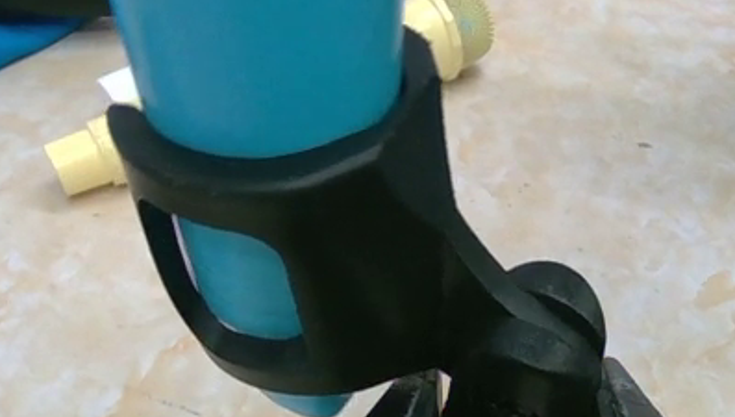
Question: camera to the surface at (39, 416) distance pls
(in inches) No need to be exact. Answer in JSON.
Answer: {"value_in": 12}

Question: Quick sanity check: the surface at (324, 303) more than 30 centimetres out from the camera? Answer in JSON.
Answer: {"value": false}

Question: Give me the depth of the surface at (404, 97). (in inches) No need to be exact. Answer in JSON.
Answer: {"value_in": 4}

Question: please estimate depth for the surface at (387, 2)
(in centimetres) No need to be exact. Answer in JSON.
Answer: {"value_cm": 10}

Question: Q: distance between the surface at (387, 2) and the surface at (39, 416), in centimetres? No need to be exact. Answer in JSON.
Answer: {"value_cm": 26}

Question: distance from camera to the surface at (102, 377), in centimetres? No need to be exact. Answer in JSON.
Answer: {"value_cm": 32}

